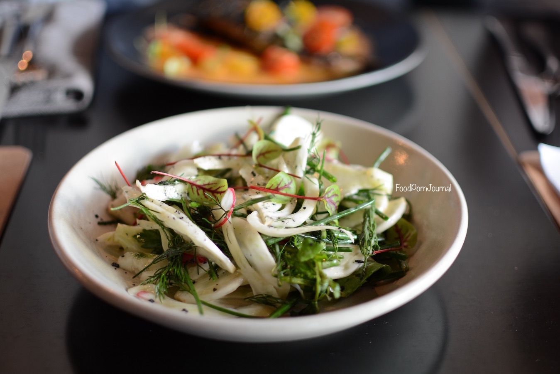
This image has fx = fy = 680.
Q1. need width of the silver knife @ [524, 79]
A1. 0.8 inches

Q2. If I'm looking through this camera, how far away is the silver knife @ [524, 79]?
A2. 22.9 inches

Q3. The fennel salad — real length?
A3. 5.9 inches

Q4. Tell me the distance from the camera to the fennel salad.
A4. 12.0 inches

